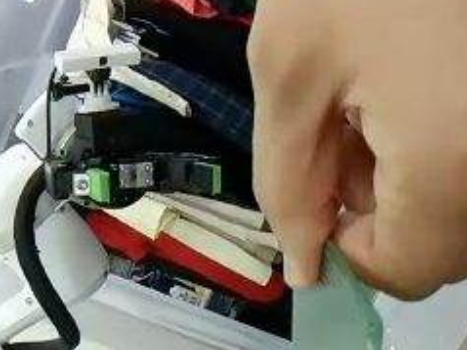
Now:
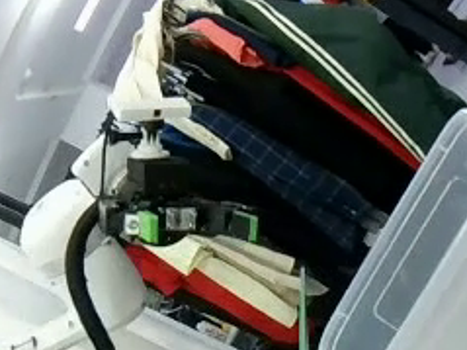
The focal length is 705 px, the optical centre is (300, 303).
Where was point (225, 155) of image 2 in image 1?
[185, 111]
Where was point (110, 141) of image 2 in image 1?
[54, 97]
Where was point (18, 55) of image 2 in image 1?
out of view
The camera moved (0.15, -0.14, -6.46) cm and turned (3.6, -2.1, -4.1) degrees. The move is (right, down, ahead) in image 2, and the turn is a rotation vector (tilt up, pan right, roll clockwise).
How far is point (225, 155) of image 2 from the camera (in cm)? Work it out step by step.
In image 1: (185, 111)
Lens distortion: too large to triangulate
Depth ≈ 179.1 cm
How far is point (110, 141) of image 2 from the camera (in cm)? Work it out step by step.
In image 1: (54, 97)
Lens distortion: too large to triangulate
Depth ≈ 68.1 cm
